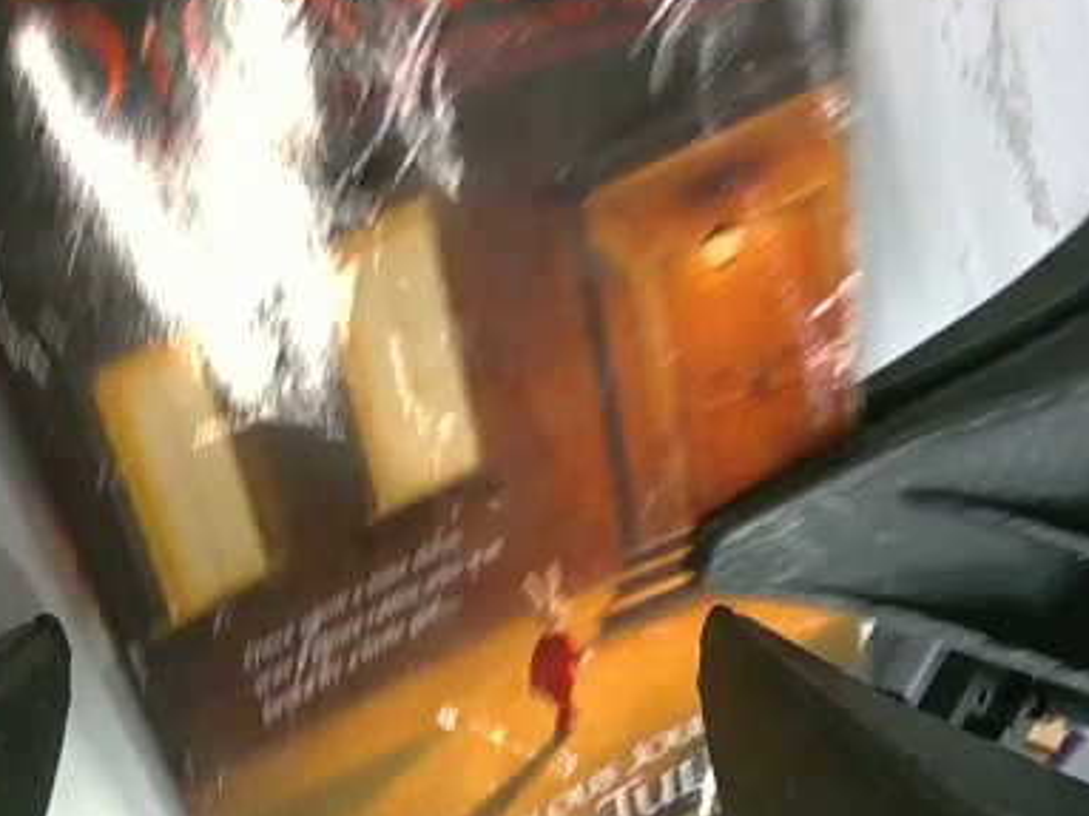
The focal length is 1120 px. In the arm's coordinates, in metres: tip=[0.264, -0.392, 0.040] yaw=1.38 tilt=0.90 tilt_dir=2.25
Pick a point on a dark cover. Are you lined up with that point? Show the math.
Dark cover: pixel (382, 169)
Spot straight below the gripper: (322, 624)
Offset right in the picture ≈ 0.007 m
Offset up in the picture ≈ 0.063 m
Picture right, in the arm's axes = (cos(yaw), sin(yaw)) = (cos(1.38), sin(1.38)) = (0.190, 0.982)
Picture up, in the arm's axes = (-sin(yaw), cos(yaw)) = (-0.982, 0.190)
Move = offset right · picture right + offset up · picture up = 0.007 · (0.190, 0.982) + 0.063 · (-0.982, 0.190) = (-0.061, 0.019) m
New position = tip + move = (0.264, -0.392) + (-0.061, 0.019) = (0.203, -0.373) m
Length of the move = √((-0.061)² + 0.019²) = 0.064 m
Lined up (within 0.02 m)? 0.064 ≥ 0.02, so no
